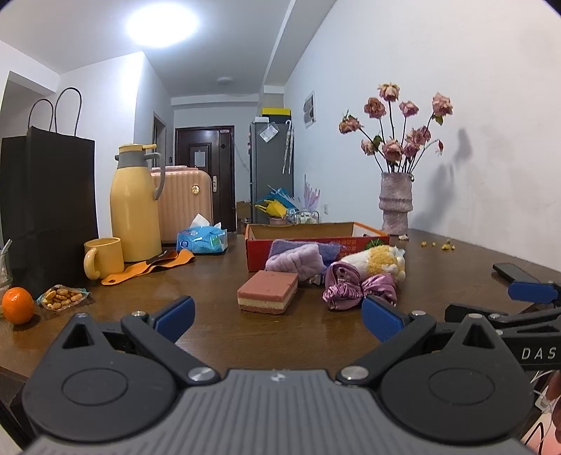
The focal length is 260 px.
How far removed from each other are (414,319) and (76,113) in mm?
3637

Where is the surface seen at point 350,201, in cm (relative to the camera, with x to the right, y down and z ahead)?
(49.1, -22.5, 176.6)

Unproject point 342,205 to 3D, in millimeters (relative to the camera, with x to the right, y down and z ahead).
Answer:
(470, -208, 1909)

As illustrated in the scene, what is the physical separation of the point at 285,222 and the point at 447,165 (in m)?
1.989

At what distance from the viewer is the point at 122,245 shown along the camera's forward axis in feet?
1.886

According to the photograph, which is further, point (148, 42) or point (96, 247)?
point (148, 42)

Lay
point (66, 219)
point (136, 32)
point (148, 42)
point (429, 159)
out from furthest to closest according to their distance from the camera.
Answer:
point (148, 42) → point (136, 32) → point (429, 159) → point (66, 219)

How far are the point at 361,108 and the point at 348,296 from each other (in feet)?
4.827

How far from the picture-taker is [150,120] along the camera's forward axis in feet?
10.003

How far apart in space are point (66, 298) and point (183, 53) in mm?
3377

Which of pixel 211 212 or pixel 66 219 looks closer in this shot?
pixel 66 219

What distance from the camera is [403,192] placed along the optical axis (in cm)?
86.1

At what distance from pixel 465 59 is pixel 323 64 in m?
1.669

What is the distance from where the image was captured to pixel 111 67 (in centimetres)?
221.7

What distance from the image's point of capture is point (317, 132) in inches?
92.18

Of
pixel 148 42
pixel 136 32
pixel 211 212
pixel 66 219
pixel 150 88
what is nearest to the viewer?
pixel 66 219

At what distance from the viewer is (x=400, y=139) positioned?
44.10 inches

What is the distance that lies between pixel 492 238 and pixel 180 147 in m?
4.955

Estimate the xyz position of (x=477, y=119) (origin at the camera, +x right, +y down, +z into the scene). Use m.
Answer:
(0.676, -0.389, 0.639)

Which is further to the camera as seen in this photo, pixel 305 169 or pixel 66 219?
pixel 305 169

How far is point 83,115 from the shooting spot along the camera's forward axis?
224.9cm

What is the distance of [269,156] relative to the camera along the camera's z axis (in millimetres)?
3238

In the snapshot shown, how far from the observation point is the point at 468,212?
751 millimetres
